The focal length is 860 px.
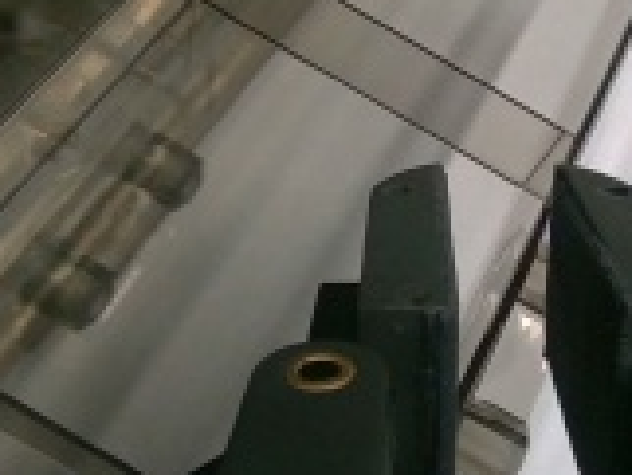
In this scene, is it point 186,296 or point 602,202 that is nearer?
point 602,202

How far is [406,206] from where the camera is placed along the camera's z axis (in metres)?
0.094

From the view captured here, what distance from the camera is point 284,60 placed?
0.190 meters

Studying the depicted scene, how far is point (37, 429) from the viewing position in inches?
5.47

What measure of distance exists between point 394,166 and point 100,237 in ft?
0.202

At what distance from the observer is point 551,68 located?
202 millimetres

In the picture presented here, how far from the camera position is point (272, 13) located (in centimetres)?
19.3

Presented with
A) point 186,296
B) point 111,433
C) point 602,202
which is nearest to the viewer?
point 602,202

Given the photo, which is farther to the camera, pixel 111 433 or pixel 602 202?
pixel 111 433

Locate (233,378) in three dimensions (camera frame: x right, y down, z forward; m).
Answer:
(-0.014, 0.025, 0.159)

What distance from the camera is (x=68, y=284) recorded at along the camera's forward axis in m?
0.156

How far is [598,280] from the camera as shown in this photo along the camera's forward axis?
80mm

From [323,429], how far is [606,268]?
3.2cm

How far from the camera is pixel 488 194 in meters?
0.182

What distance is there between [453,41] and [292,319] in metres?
0.081

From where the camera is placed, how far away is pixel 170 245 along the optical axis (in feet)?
0.555

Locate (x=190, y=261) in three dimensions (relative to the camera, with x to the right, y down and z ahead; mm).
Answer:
(-23, 4, 168)

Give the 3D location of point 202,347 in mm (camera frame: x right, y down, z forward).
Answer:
(-20, 20, 161)

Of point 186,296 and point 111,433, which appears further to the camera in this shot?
point 186,296

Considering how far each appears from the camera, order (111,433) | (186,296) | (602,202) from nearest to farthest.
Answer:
1. (602,202)
2. (111,433)
3. (186,296)

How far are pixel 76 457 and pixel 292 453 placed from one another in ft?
0.281

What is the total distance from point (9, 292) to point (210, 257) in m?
0.036

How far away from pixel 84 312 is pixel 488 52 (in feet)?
0.359
